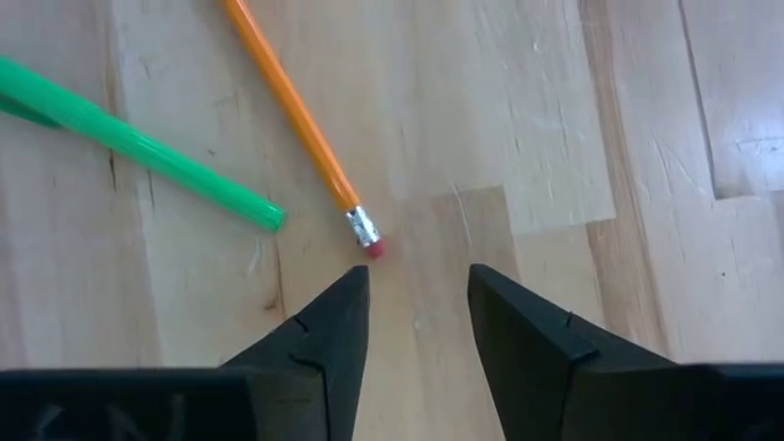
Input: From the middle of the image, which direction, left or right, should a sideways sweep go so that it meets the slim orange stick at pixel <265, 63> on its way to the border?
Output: Left.
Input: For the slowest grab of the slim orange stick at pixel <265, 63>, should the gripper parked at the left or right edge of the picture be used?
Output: Right.
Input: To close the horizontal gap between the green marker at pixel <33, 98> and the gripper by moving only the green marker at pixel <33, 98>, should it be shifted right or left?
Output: Right.
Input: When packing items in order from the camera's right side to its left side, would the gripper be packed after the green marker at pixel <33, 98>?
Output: No.
